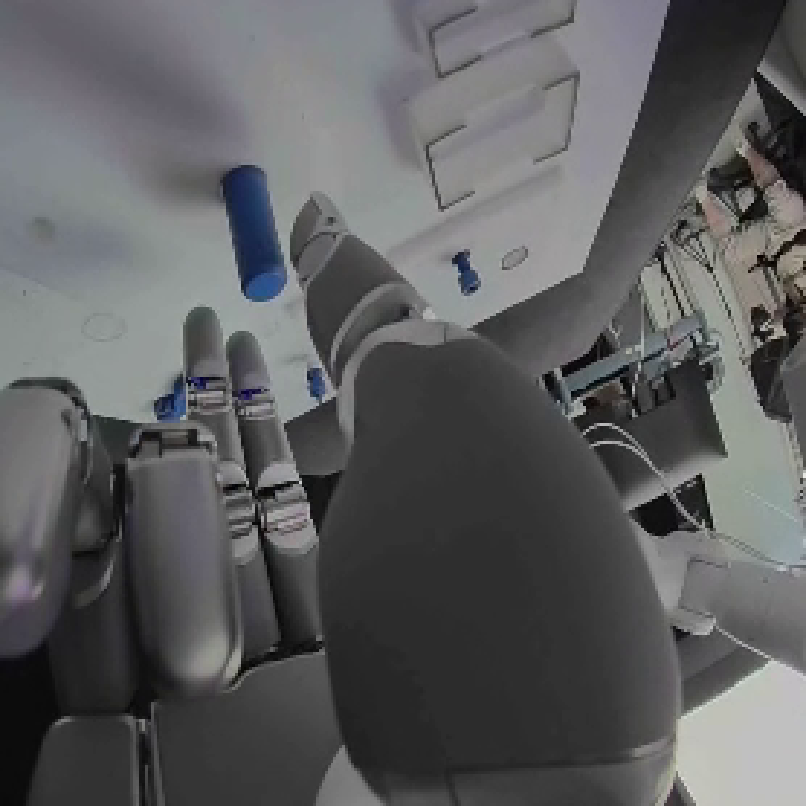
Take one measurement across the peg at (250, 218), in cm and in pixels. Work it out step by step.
Actual size ≈ 4.5 cm
Edges: (240, 166), (267, 299)
Size in pixels = √((267 − 240)² + (299 − 166)²) = 136 px
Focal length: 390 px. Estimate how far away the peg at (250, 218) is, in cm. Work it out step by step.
Depth = focal length × actual size ÷ size in pixels = 390 × 4.5 ÷ 136 = 12.9 cm
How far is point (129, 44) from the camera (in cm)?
8.0
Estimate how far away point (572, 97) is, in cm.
12.1
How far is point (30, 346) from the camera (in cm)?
16.7
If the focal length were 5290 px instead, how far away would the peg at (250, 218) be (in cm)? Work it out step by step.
Depth = focal length × actual size ÷ size in pixels = 5290 × 4.5 ÷ 136 = 175.0 cm
